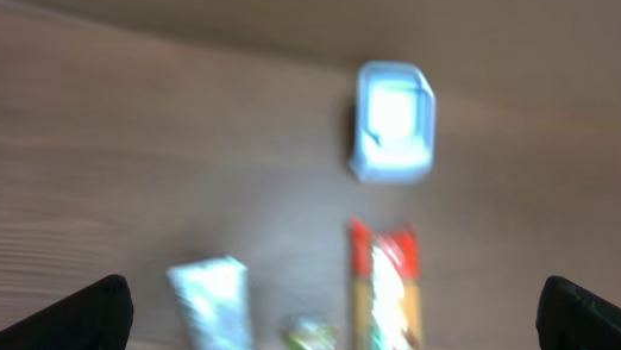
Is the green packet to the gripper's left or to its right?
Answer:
That's left.
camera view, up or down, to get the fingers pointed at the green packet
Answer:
Shift down, then it points at the green packet.
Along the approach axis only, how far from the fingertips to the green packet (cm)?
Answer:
Approximately 24.3 centimeters.
